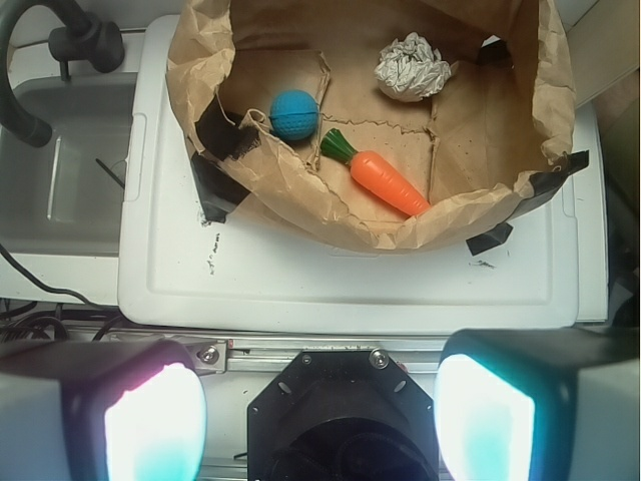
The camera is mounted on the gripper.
* **sensor-to-pixel (293, 39) distance:** 293 millimetres
* **viewer distance to pixel (204, 29):** 189 millimetres
* **depth to the black faucet:** 282 millimetres
